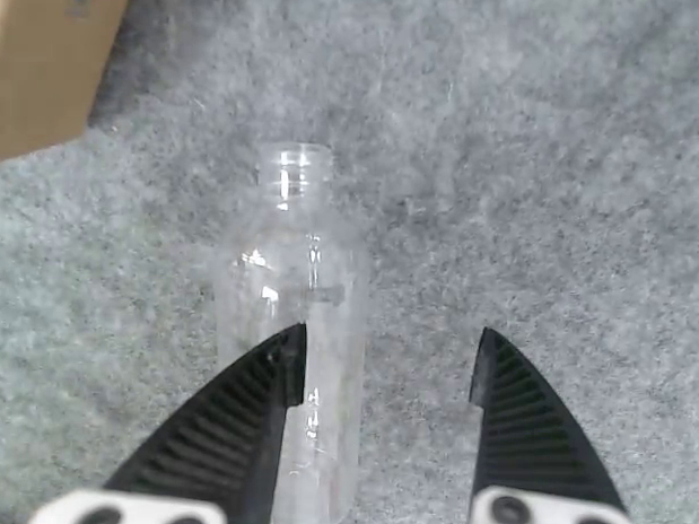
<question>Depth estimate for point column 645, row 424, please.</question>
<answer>7.5 inches</answer>
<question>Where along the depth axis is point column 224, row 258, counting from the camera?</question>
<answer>6.4 inches</answer>
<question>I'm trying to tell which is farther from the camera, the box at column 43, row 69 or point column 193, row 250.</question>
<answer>point column 193, row 250</answer>
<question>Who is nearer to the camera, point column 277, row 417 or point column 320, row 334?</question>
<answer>point column 277, row 417</answer>
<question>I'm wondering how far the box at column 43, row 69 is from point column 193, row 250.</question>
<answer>2.5 inches</answer>
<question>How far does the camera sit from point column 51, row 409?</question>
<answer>7.1 inches</answer>
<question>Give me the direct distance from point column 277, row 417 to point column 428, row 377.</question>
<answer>3.3 inches</answer>
